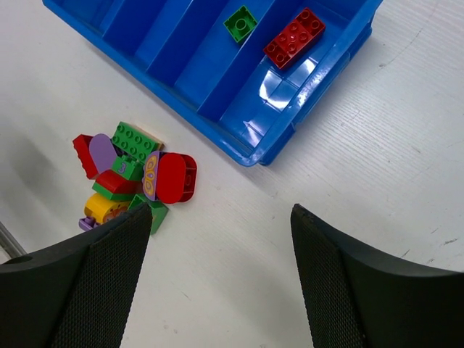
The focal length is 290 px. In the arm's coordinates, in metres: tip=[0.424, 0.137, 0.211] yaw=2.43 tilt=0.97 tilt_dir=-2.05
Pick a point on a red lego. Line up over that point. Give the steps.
Red lego: pixel (294, 38)
Going straight down, the gripper lands at: (280, 199)
Error right in the picture ≈ 0.021 m
Error up in the picture ≈ 0.176 m
Picture right, in the arm's axes = (cos(yaw), sin(yaw)) = (cos(2.43), sin(2.43)) = (-0.757, 0.653)
Picture up, in the arm's axes = (-sin(yaw), cos(yaw)) = (-0.653, -0.757)
Move = error right × picture right + error up × picture up = 0.021 × (-0.757, 0.653) + 0.176 × (-0.653, -0.757) = (-0.131, -0.120) m
Goal = tip + move = (0.424, 0.137) + (-0.131, -0.120) = (0.293, 0.017) m
Length of the move = √((-0.131)² + (-0.120)²) = 0.178 m
Lined up before the move (within 0.02 m)? 0.178 ≥ 0.02, so no
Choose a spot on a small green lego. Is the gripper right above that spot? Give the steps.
Small green lego: pixel (241, 24)
Going straight down, the gripper lands at: (280, 199)
Error right in the picture ≈ -0.040 m
Error up in the picture ≈ 0.204 m
Picture right, in the arm's axes = (cos(yaw), sin(yaw)) = (cos(2.43), sin(2.43)) = (-0.757, 0.653)
Picture up, in the arm's axes = (-sin(yaw), cos(yaw)) = (-0.653, -0.757)
Move = error right × picture right + error up × picture up = -0.040 × (-0.757, 0.653) + 0.204 × (-0.653, -0.757) = (-0.103, -0.181) m
Goal = tip + move = (0.424, 0.137) + (-0.103, -0.181) = (0.321, -0.044) m
Length of the move = √((-0.103)² + (-0.181)²) = 0.208 m
Lined up (within 0.02 m)? 0.208 ≥ 0.02, so no
